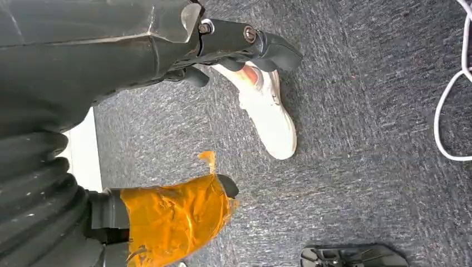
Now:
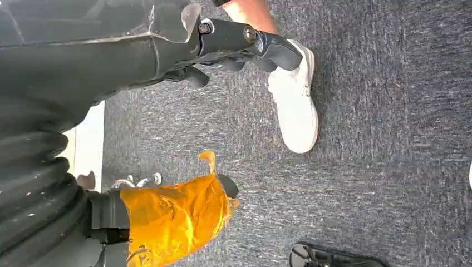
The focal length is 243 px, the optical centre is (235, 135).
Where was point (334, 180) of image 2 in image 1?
[322, 177]
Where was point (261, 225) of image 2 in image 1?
[267, 239]
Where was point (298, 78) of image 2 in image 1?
[264, 91]
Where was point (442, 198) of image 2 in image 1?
[420, 168]
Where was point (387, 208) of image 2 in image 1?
[376, 190]
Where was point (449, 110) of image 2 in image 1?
[401, 88]
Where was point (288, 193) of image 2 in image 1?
[284, 200]
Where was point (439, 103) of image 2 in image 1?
[391, 83]
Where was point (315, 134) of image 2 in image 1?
[294, 138]
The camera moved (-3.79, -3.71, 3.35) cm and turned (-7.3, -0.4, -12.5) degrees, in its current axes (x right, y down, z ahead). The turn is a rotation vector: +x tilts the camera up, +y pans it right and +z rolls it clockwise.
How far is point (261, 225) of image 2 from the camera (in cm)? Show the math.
Match in image 1: (267, 239)
Lens distortion: small
Corrected for the turn = (267, 239) rotated by (7.3, 0.4, 12.5) degrees = (248, 209)
Disparity in y = 209 - 225 = -16 px
Pixels from centre = 209 - 135 = 74 px
Depth = (focal length * move down - pixels from centre * move ahead) / disparity = (243 * (-3.71) - 74 * 3.35) / (-16) = (-901.53 - 247.9) / (-16) = -1149.43 / (-16) = 71.8 cm
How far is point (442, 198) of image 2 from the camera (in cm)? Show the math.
Match in image 1: (420, 168)
Lens distortion: small
Corrected for the turn = (420, 168) rotated by (7.3, 0.4, 12.5) degrees = (411, 176)
Disparity in x = 411 - 442 = -31 px
Pixels from centre = 411 - 235 = 176 px
Depth = (focal length * move right - pixels from centre * move ahead) / disparity = (243 * (-3.79) - 176 * 3.35) / (-31) = (-920.97 - 589.6) / (-31) = -1510.57 / (-31) = 48.7 cm
